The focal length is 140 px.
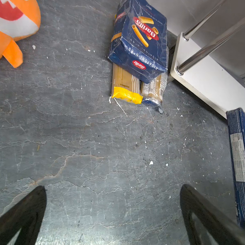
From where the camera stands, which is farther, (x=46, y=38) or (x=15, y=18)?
(x=46, y=38)

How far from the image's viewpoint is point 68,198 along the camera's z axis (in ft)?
0.831

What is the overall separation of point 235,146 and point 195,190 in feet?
1.054

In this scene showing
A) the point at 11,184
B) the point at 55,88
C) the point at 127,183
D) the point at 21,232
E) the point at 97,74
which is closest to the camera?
the point at 21,232

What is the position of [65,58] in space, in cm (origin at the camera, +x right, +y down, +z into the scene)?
(-14.0, -14.7, 31.8)

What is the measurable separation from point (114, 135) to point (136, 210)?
0.526 ft

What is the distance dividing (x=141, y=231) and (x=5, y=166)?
0.291 m

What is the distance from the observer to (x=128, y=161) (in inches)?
13.00

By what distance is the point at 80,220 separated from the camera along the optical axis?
25.4 centimetres

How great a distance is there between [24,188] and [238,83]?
0.766m

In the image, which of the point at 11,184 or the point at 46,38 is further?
the point at 46,38

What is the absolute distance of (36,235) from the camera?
82 mm

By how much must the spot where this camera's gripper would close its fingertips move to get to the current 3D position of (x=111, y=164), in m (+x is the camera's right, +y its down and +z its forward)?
(-0.018, 0.041, 0.213)

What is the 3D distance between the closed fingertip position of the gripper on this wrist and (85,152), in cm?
20.5

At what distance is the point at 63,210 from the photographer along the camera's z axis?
24.6 cm

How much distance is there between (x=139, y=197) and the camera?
321mm

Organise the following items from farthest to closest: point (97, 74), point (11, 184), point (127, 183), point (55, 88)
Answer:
point (97, 74), point (127, 183), point (55, 88), point (11, 184)

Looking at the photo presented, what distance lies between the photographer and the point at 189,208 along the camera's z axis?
0.298ft

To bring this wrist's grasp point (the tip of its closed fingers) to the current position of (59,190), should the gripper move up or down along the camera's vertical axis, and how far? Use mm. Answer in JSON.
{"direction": "down", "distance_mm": 70}

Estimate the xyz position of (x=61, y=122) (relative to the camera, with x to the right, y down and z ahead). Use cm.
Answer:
(-12.9, -0.1, 27.9)

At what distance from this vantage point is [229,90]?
0.529 metres

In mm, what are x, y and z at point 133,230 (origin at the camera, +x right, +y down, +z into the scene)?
(22, 208, 297)

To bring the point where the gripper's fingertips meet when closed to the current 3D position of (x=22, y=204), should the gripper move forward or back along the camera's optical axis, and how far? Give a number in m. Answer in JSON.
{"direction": "back", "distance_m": 0.026}

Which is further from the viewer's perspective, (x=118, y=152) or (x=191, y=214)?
(x=118, y=152)

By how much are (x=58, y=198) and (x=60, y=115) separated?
0.148 m

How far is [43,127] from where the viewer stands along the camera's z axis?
0.261m

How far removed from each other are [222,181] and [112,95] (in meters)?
0.447
